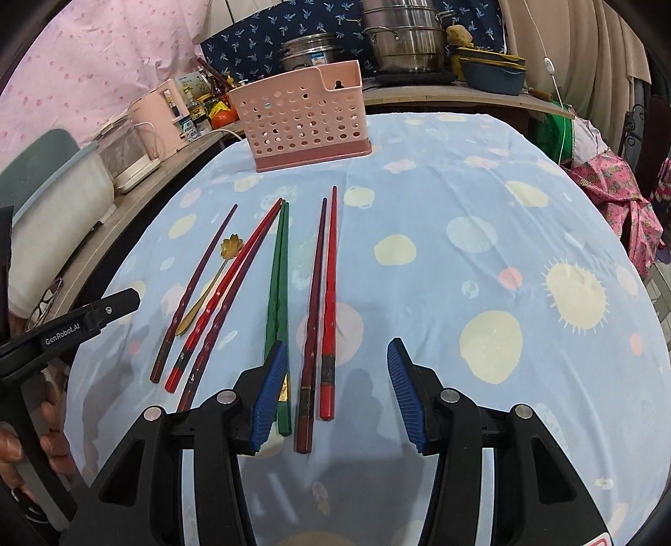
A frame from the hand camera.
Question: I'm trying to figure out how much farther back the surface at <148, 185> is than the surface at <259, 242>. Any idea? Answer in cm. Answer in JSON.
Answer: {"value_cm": 19.4}

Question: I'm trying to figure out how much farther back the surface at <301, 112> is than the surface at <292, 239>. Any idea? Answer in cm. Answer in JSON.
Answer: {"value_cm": 5.7}

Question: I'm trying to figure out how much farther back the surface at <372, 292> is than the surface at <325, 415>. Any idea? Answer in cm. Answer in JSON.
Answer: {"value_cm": 5.2}

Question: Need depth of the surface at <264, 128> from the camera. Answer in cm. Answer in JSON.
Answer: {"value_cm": 31.8}

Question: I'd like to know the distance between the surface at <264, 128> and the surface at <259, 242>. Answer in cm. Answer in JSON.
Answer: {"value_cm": 19.8}

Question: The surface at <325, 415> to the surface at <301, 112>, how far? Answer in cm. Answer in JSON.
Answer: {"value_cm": 34.9}

